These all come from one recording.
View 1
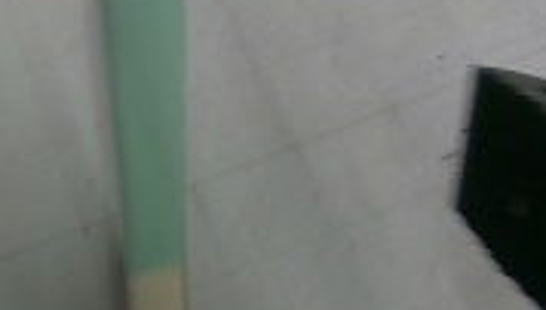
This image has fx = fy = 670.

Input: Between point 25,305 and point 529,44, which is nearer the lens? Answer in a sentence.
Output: Of point 529,44 and point 25,305, nearest the camera position is point 25,305.
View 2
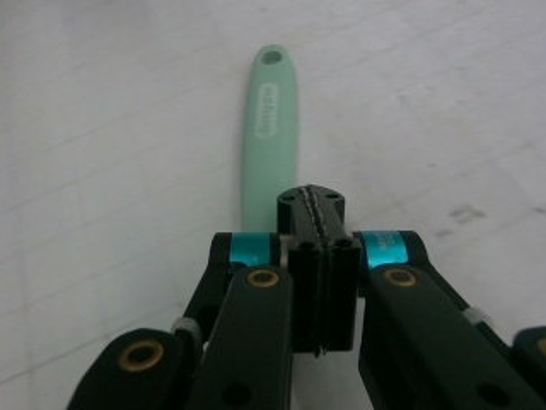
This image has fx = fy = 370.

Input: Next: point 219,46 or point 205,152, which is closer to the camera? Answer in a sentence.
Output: Looking at point 219,46 and point 205,152, the camera sits closer to point 205,152.
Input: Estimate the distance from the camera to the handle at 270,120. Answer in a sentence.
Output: The estimated depth of the handle at 270,120 from the camera is 13 cm.
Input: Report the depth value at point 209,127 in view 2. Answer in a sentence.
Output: The photo places point 209,127 in view 2 at a depth of 14 cm.
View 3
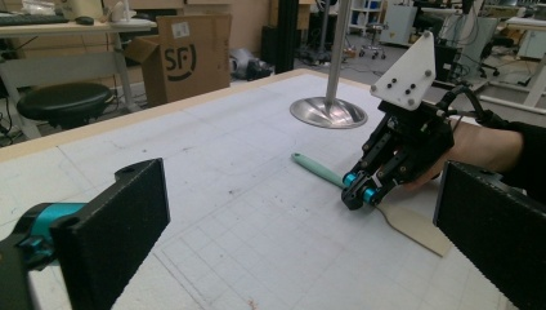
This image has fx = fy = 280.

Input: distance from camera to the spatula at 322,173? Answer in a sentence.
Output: The camera sees the spatula at 322,173 at a depth of 36 cm.
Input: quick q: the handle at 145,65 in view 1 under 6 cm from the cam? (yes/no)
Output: No.
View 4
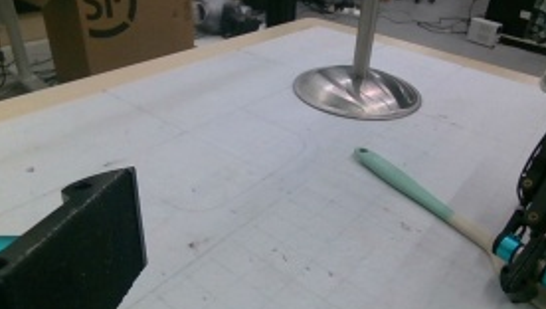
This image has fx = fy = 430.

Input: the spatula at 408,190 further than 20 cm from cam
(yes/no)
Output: Yes.
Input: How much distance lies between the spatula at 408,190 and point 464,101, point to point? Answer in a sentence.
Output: Point 464,101 lies at a distance from the spatula at 408,190 of about 23 cm.
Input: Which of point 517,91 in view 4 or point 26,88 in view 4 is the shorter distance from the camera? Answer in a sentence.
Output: Of point 517,91 in view 4 and point 26,88 in view 4, the camera is closer to point 517,91 in view 4.
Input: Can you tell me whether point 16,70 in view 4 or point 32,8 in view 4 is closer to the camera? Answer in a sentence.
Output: Point 16,70 in view 4 and point 32,8 in view 4 differ in depth, and the closer of them is point 16,70 in view 4.
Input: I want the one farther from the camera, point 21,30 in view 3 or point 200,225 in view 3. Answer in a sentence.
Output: Out of point 21,30 in view 3 and point 200,225 in view 3, the one further from the camera is point 21,30 in view 3.
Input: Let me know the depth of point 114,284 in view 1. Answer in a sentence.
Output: The camera sees point 114,284 in view 1 at a depth of 14 cm.
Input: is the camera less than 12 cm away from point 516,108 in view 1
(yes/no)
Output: Yes.
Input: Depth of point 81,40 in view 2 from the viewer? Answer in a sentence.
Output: Along the camera's viewing axis, point 81,40 in view 2 is 17 cm out.
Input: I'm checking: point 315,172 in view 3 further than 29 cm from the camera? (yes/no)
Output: Yes.
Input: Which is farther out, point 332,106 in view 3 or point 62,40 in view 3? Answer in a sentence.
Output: Of point 332,106 in view 3 and point 62,40 in view 3, the one farther from the camera is point 62,40 in view 3.
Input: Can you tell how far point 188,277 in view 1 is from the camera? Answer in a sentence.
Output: The z-distance from the camera to point 188,277 in view 1 is 14 cm.
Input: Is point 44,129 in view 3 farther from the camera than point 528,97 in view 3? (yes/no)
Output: No.
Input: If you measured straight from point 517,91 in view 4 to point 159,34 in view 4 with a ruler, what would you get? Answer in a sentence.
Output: In the real scene, point 517,91 in view 4 and point 159,34 in view 4 are separated by 157 cm, point to point.
